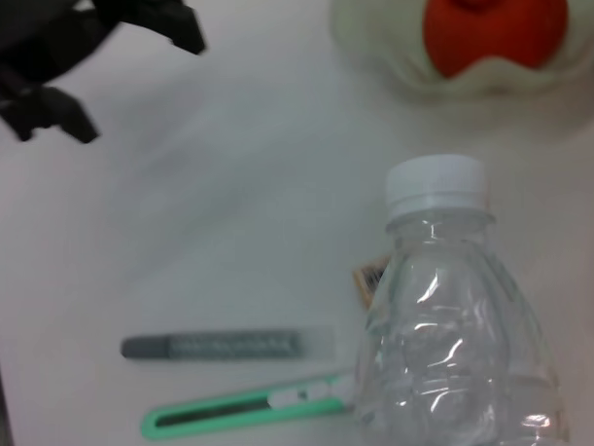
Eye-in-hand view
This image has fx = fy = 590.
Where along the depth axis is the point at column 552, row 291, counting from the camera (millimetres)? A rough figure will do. Roughly 292mm.
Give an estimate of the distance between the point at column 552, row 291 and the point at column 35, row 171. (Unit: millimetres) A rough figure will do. It comes to 404mm.
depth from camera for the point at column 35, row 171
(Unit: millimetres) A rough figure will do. Depth: 493mm.
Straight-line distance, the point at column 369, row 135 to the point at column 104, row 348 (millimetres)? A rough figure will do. Straight line: 216mm.
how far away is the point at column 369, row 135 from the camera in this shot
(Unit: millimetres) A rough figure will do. About 390mm from the camera.
